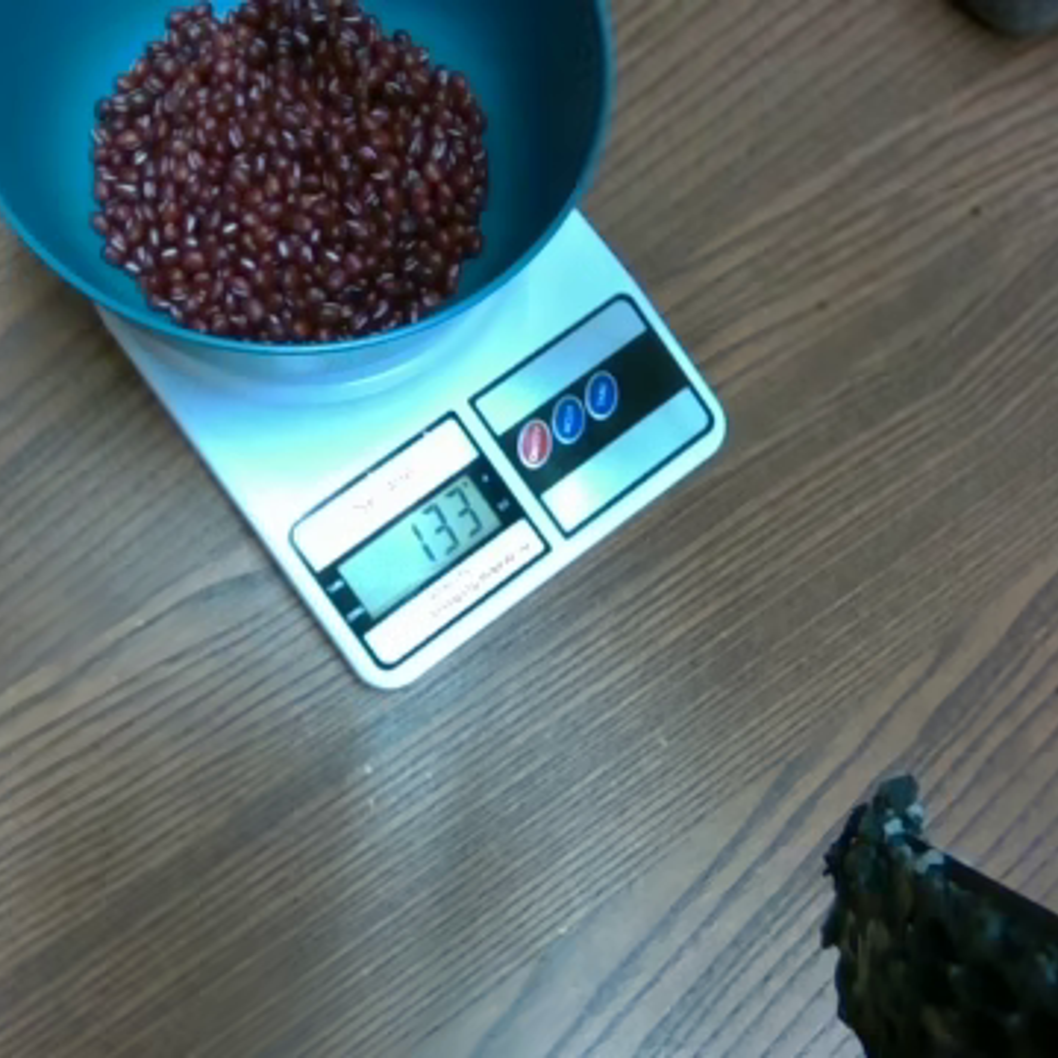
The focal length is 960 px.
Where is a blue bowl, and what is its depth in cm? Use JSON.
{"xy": [39, 54], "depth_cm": 26.2}
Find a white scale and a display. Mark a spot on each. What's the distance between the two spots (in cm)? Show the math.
White scale: at (430, 465), depth ≈ 30.5 cm
Display: at (436, 533), depth ≈ 30.4 cm
Gap across the image ≈ 2.2 cm
Depth gap = 30.5 − 30.4 = 0.1 cm
Straight-line distance = √(gap across the image² + depth gap²) = √(2.2² + 0.1²) = 2.2 cm
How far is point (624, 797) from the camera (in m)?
0.31
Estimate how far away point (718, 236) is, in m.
0.35
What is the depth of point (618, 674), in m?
0.32
